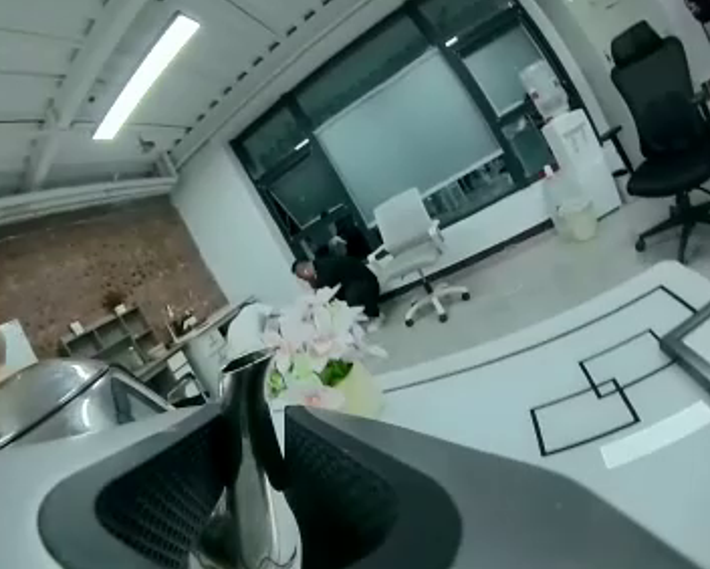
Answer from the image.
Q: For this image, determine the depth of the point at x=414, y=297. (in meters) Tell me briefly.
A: It's roughly 2.98m from the lens.
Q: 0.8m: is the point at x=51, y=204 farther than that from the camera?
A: Yes.
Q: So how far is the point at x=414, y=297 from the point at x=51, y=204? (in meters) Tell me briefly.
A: Around 3.55m, point to point.
